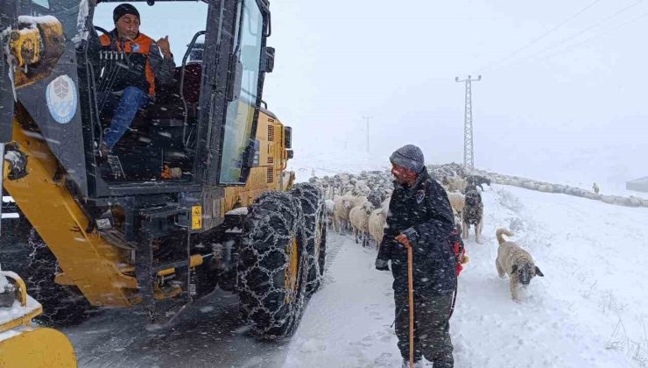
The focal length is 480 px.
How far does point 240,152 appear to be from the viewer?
15.3 feet

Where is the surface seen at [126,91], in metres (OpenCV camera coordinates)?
(-1.54, -0.72, 3.77)

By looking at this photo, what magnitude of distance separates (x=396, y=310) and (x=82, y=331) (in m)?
2.98

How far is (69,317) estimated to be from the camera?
4625 millimetres

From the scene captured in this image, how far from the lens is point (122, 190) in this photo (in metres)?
3.21

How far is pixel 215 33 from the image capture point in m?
3.69

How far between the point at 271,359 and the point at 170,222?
153 centimetres

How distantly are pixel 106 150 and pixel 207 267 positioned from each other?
1428mm

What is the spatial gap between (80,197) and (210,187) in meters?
1.10

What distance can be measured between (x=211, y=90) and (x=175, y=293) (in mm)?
1578

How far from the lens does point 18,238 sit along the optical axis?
4.11m

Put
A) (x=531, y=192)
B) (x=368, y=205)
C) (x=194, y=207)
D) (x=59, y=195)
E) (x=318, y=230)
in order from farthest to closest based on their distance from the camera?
(x=531, y=192)
(x=368, y=205)
(x=318, y=230)
(x=194, y=207)
(x=59, y=195)

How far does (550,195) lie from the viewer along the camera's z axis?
28531 millimetres

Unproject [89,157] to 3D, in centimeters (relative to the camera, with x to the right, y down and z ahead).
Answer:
(-144, -16, 296)

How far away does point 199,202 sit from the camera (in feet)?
12.0

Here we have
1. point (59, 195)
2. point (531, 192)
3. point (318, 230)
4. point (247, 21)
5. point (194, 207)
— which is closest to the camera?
point (59, 195)

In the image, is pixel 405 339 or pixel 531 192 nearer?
pixel 405 339

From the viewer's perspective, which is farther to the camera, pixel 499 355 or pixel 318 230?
pixel 318 230

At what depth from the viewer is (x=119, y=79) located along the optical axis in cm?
402

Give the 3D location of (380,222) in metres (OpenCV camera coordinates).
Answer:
(1.11, 0.75, 9.51)

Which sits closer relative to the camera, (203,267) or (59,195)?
(59,195)

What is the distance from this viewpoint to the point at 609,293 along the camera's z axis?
25.1ft

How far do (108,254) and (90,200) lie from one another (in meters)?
0.59
